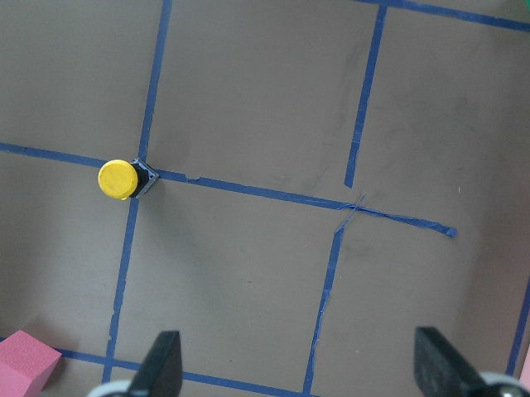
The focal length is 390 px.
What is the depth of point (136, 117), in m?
0.446
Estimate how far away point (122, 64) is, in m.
0.444
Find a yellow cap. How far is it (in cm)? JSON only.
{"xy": [117, 177], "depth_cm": 37.4}
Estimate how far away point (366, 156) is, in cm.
44.5
